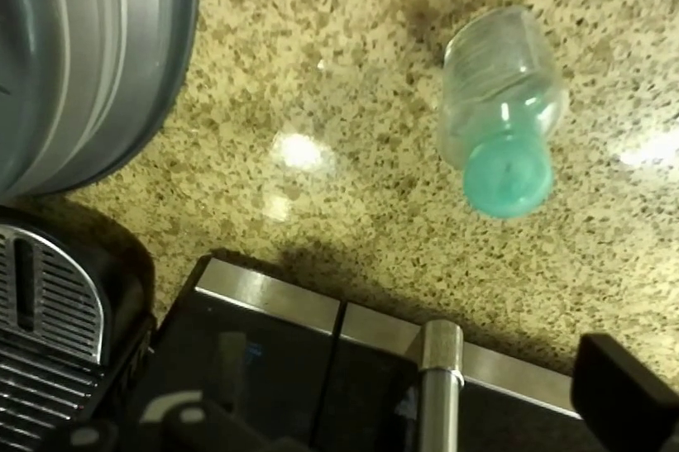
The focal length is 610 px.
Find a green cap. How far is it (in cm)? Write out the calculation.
Position in the image: (509, 176)
Endpoints: (463, 173), (552, 173)
Apparent size = 552 - 463 = 89 px
Physical size ~ 2.3 cm
Depth = focal length * physical size / apparent size = 610 * 2.3 / 89 = 15.8 cm
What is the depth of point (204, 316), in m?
0.28
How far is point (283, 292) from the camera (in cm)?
30.8
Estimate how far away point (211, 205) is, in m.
0.32
